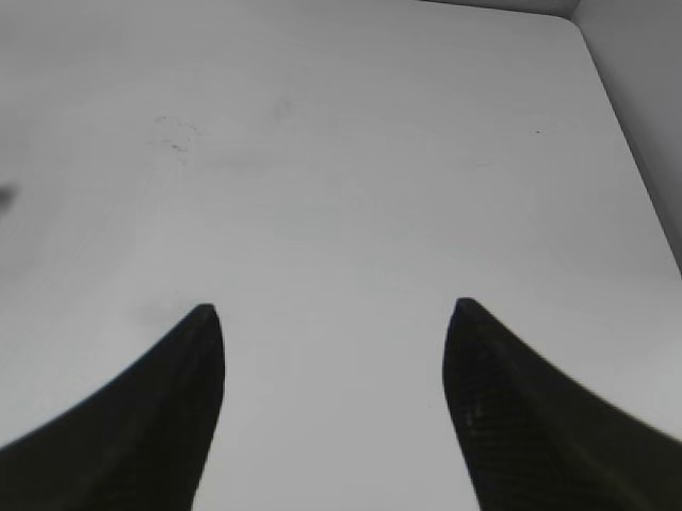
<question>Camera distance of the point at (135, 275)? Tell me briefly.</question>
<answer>Depth: 14.2 inches.</answer>
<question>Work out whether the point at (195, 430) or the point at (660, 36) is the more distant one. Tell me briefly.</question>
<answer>The point at (660, 36), by depth.</answer>
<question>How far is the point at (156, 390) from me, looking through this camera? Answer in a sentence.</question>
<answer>It's 3.2 inches away.</answer>
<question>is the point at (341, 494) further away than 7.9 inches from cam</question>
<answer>yes</answer>
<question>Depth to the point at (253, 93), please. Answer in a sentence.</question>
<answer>The camera is 19.2 inches from the point at (253, 93).</answer>
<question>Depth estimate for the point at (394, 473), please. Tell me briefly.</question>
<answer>Around 11.8 inches.</answer>
